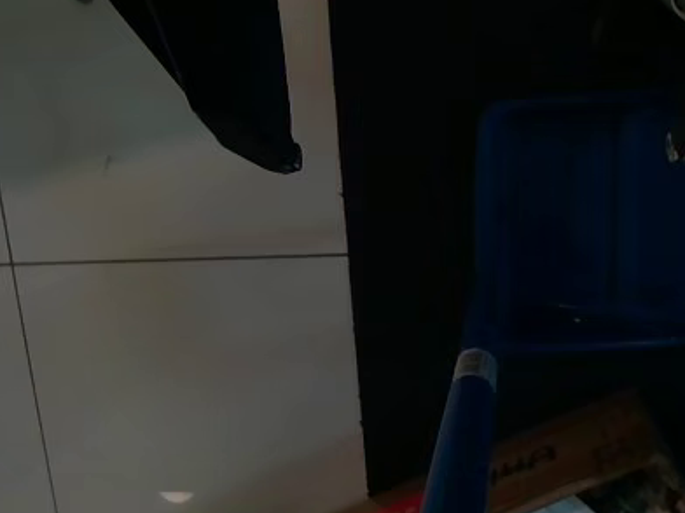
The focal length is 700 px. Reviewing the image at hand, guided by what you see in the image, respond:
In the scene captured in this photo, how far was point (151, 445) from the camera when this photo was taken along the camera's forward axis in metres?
0.81

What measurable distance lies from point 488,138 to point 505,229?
9.7cm

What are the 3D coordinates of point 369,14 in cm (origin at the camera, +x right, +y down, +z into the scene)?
(2.6, -22.4, 64.3)

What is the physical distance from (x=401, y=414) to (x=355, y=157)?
0.870 feet

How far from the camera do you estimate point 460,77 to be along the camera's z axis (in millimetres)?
636

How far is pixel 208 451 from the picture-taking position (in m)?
0.79

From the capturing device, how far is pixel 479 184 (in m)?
0.59

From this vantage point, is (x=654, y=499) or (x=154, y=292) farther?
(x=154, y=292)

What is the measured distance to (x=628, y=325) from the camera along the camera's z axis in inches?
24.86

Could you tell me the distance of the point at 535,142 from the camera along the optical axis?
2.060 ft

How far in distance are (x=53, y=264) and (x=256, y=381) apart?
0.26 metres

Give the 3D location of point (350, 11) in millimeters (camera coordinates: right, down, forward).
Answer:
(8, -228, 646)

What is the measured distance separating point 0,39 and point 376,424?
55.2 centimetres

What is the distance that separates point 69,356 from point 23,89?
0.29 metres

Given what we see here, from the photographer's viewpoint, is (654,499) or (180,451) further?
(180,451)

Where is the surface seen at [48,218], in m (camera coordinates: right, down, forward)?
(-0.310, -0.040, 0.778)

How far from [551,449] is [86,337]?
1.666 ft

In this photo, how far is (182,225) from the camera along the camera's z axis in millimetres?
736

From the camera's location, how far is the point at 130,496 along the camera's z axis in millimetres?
827

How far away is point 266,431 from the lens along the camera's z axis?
762mm

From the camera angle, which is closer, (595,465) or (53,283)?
(595,465)
